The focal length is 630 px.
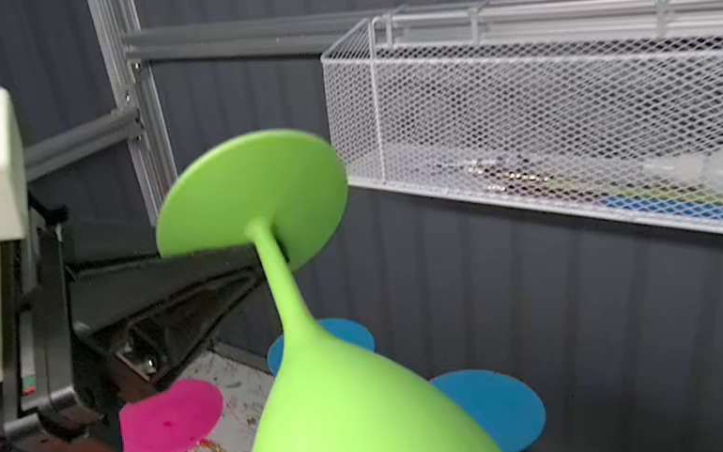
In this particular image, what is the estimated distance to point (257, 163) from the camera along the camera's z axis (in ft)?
0.703

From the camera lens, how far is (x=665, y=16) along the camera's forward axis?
0.497m

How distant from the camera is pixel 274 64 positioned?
2.500 ft

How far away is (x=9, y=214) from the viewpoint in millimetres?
162

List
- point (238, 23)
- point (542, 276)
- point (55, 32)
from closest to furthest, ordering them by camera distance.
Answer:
point (542, 276) → point (238, 23) → point (55, 32)

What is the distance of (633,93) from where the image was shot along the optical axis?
1.624 feet

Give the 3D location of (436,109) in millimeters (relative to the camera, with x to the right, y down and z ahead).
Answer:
(57, -88, 554)

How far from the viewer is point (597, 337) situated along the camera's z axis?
26.09 inches

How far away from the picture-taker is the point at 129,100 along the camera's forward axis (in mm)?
895

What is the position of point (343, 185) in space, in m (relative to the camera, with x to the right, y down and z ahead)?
(-0.009, -0.013, 0.236)

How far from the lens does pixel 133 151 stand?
924 millimetres

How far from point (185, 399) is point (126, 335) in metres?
0.213

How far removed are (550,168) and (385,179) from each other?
0.134 meters

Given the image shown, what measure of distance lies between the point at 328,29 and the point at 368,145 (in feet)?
0.579

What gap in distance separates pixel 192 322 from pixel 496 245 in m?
0.487

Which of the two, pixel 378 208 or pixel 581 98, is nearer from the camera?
pixel 581 98

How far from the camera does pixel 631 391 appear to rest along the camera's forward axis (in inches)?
26.22

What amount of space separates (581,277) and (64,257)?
0.537 m

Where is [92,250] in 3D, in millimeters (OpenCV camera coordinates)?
(-99, 8, 220)

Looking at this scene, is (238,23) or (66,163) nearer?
(238,23)

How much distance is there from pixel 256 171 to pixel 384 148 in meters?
0.348

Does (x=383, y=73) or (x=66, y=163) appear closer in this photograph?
(x=383, y=73)

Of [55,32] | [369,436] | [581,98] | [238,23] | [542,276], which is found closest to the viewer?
[369,436]
